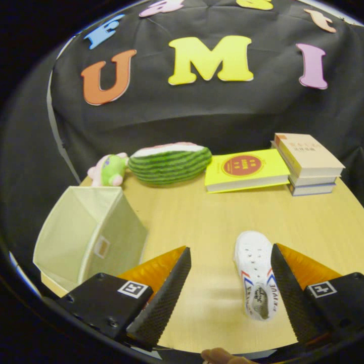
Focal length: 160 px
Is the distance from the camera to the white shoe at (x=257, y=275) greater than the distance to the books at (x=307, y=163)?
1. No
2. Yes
1
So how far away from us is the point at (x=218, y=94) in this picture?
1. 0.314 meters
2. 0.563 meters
2
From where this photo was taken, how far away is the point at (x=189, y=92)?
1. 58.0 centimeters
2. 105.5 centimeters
1
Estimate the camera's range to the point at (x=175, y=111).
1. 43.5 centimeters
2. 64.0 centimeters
2
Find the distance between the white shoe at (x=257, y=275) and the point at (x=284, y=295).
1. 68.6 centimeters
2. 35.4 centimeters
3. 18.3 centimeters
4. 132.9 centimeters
3
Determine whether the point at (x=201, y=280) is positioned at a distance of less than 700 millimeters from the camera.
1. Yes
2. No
1
